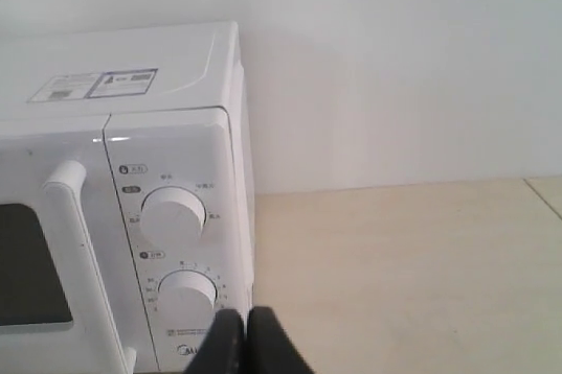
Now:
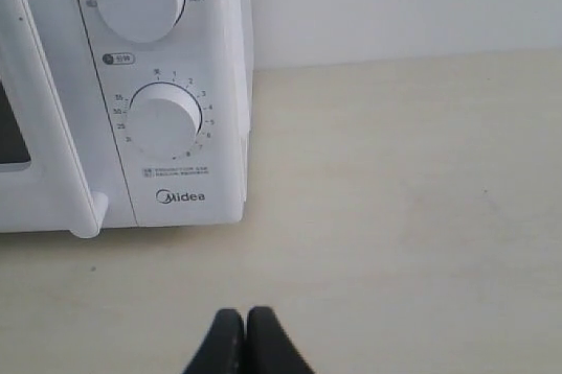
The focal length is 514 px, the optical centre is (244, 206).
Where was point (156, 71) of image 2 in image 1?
[181, 262]
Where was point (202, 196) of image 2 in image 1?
hidden
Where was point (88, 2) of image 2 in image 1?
[131, 219]
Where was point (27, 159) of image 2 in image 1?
[70, 319]
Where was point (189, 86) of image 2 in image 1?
[207, 272]
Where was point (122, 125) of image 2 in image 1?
[152, 300]
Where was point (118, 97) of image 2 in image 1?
[150, 280]
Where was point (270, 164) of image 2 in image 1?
[271, 299]
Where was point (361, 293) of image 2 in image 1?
out of view
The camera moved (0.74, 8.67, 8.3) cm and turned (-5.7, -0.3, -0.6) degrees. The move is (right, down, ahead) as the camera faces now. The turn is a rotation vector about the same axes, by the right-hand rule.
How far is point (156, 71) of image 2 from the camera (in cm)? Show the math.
In image 1: (181, 262)
Lens distortion: small
Corrected for the turn = (181, 262) rotated by (5.7, 0.3, 0.6) degrees = (184, 210)
Parallax in y = 210 - 71 = 139 px
Pixels from centre = 210 - 206 = 4 px
Depth = (focal length * move down - pixels from centre * move ahead) / parallax = (514 * 8.67 - 4 * 8.3) / 139 = (4456.38 - 33.2) / 139 = 4423.18 / 139 = 31.8 cm
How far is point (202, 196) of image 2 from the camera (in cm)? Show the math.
In image 1: hidden, so can't triangulate
Estimated depth ~ 37.6 cm
